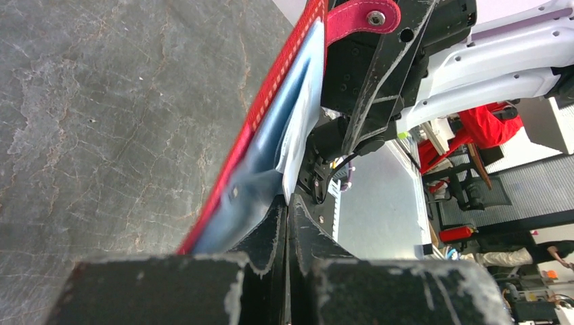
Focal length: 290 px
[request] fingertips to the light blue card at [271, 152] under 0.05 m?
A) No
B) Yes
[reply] B
